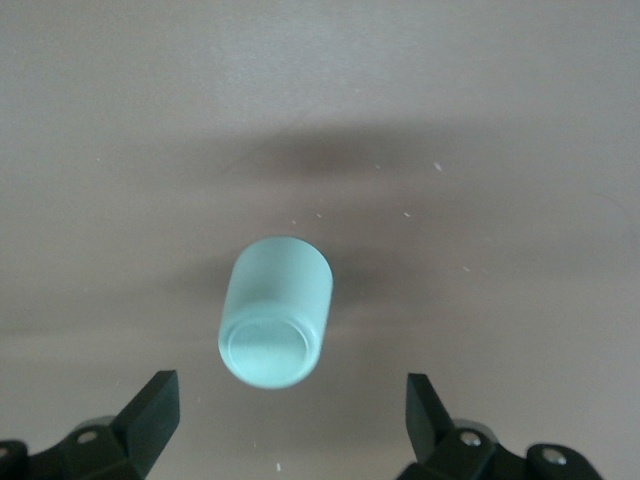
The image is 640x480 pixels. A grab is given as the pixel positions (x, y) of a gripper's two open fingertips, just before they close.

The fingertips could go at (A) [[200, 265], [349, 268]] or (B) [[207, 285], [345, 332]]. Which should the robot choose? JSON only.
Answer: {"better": "B", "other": "slips"}

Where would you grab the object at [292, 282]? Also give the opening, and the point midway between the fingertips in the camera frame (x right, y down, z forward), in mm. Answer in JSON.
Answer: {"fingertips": [[209, 302], [339, 329]], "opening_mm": 80, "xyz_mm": [-29, 45, 234]}

